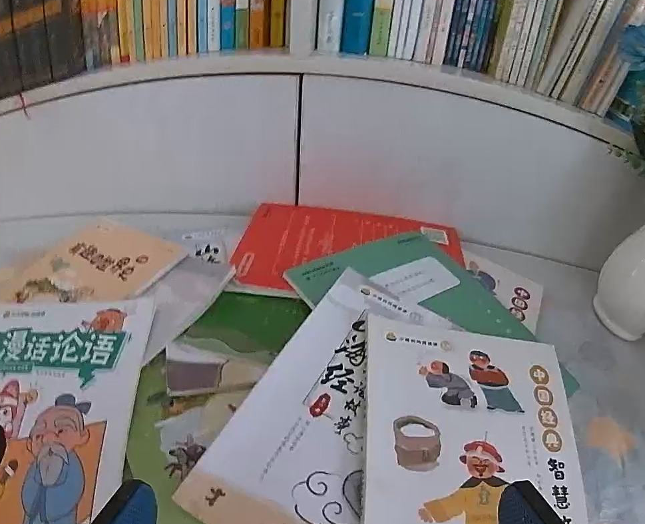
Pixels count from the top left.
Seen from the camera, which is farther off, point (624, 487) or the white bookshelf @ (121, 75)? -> the white bookshelf @ (121, 75)
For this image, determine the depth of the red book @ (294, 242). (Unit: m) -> It's roughly 0.155 metres from the lens.
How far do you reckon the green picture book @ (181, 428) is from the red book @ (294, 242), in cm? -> I get 8.3 centimetres.
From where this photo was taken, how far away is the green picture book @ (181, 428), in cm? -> It's 9.1 centimetres away.
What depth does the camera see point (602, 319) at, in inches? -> I'd say 5.9 inches.
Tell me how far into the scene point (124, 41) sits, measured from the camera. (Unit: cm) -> Somewhere near 14.8 centimetres.
